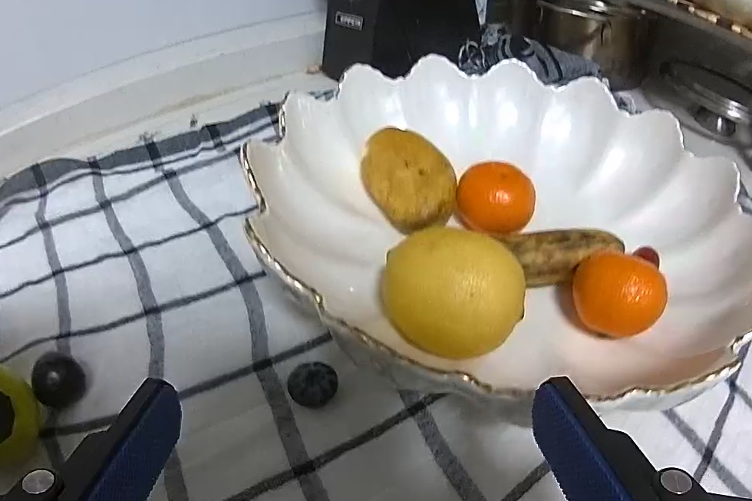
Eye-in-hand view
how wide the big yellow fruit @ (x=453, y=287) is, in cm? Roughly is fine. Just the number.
6
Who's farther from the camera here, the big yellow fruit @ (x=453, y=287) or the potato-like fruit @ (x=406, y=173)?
potato-like fruit
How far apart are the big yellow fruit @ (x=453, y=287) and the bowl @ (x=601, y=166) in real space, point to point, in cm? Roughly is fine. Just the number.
20
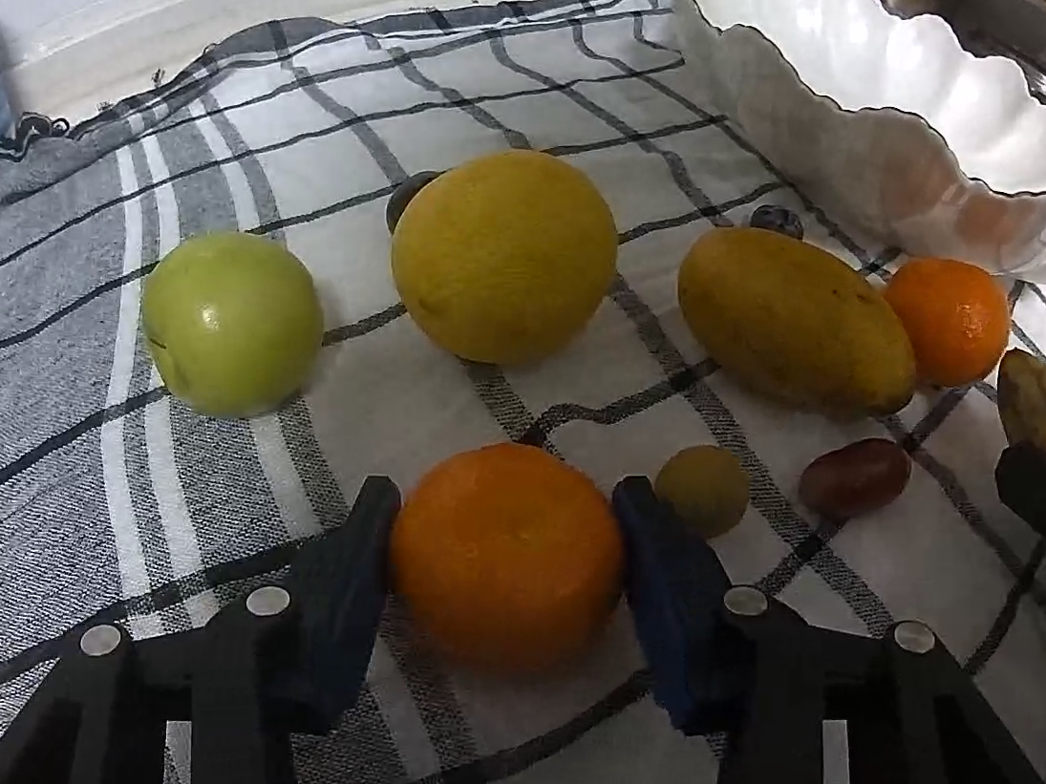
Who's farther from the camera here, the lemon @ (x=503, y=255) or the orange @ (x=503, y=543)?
lemon
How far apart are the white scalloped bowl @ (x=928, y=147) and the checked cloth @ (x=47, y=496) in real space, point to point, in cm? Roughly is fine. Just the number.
28
